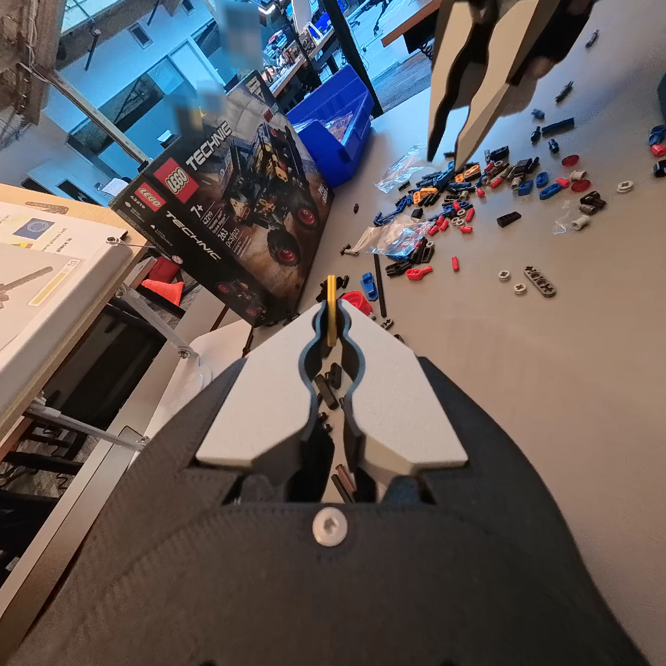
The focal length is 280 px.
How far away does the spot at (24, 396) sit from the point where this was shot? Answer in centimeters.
21.9 centimeters from the camera.

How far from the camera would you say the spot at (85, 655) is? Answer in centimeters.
Somewhere near 3.7 centimeters.

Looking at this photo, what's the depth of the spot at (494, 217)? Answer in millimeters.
252 millimeters or so.

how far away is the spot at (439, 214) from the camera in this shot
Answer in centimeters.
Maybe 28.9 centimeters.

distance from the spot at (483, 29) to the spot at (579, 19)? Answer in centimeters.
Around 6.1 centimeters.

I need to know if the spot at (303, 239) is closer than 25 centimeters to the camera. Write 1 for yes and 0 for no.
0

